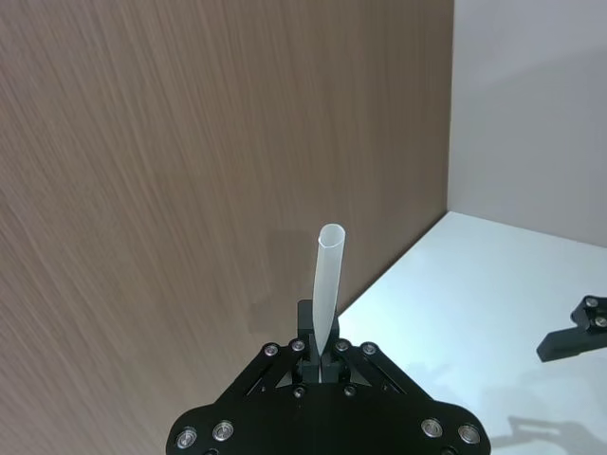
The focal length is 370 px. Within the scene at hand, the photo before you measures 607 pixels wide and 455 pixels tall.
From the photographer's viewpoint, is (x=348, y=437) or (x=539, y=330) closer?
(x=348, y=437)

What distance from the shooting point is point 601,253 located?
0.552m

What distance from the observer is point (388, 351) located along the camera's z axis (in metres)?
0.450

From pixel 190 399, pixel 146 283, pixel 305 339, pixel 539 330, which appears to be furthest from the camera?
pixel 539 330

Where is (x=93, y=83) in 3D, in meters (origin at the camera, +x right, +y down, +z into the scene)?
(-0.130, -0.090, 0.229)

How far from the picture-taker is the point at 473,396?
384mm

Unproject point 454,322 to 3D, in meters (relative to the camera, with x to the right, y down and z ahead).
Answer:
(0.194, 0.119, 0.474)

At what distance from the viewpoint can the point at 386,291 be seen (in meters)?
0.541

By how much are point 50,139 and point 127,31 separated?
0.083m

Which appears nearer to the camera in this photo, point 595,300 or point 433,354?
point 595,300

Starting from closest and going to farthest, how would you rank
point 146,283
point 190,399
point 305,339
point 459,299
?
point 305,339 < point 146,283 < point 190,399 < point 459,299

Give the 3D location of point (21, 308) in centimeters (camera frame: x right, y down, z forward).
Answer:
(-17.8, 5.0, 23.3)

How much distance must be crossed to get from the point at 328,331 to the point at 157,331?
20.7cm

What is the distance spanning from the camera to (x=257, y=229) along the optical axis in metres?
0.363

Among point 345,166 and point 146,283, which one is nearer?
point 146,283

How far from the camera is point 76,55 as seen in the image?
8.61 inches

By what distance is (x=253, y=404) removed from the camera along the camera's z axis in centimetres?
13.0

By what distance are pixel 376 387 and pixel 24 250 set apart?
22.1 cm

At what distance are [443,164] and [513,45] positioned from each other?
20.3 cm

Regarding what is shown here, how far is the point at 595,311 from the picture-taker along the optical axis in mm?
195

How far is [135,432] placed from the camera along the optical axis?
324 mm

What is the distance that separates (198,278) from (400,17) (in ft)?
1.199
